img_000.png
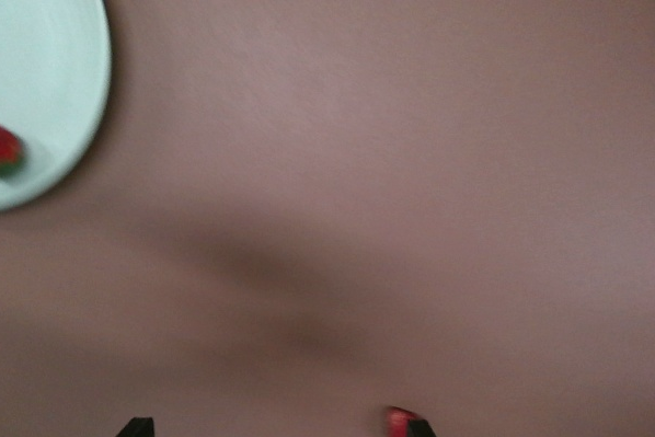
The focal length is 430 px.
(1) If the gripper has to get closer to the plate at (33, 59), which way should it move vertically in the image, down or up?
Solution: up
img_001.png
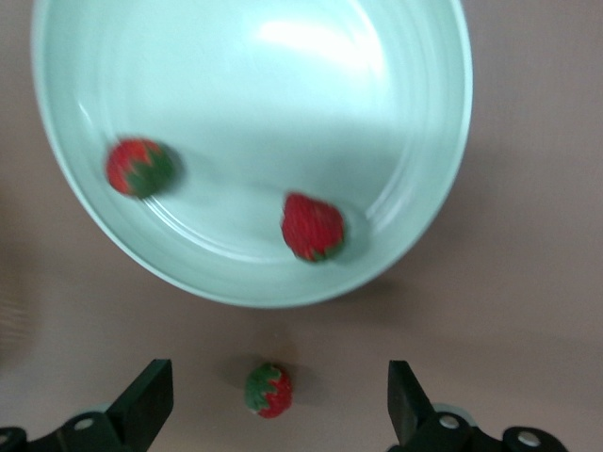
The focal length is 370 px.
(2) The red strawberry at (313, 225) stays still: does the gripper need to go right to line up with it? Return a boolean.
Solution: True
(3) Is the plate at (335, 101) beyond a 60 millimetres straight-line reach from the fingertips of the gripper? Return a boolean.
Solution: True
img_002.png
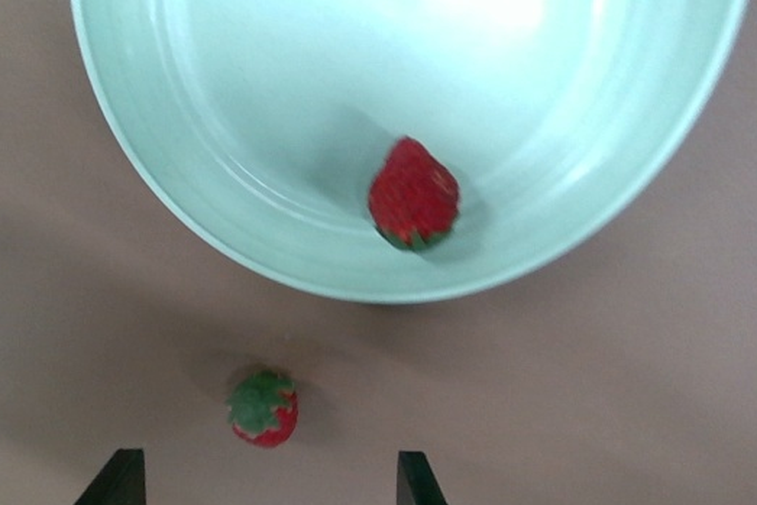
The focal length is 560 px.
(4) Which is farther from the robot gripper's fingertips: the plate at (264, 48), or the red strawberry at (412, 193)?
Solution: plate
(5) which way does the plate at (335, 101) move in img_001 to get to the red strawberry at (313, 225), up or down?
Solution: down
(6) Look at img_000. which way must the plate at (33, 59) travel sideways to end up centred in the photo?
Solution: right
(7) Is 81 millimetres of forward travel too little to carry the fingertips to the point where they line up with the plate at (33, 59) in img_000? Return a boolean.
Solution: True
